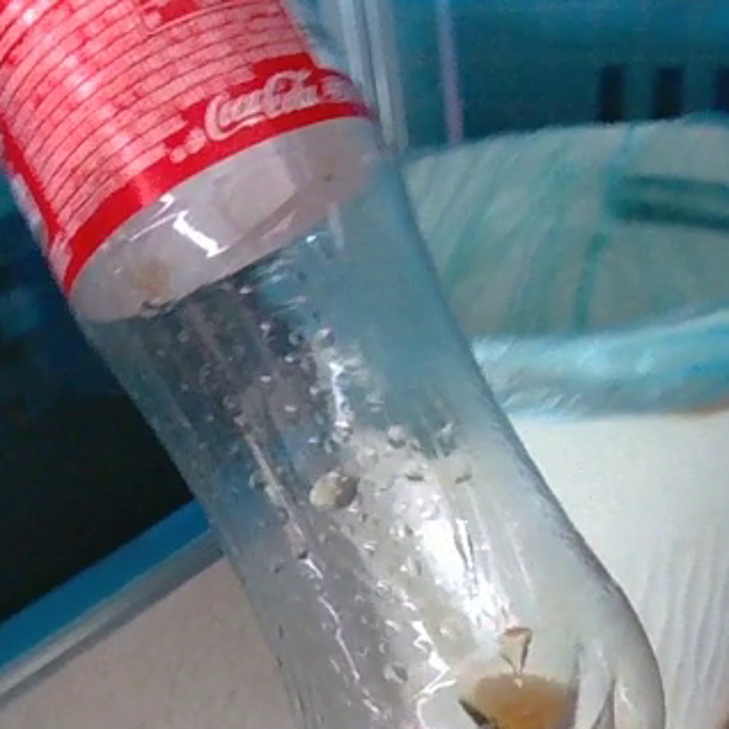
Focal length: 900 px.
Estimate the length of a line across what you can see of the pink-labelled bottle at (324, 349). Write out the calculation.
Actual size ~ 5.5 cm
Endpoints: (159, 437), (438, 290)
Size in pixels = sqrt((438 - 159)**2 + (437 - 290)**2) = 315 px
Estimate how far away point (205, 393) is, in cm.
14.8
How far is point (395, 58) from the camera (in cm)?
76.1
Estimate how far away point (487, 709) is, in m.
0.143
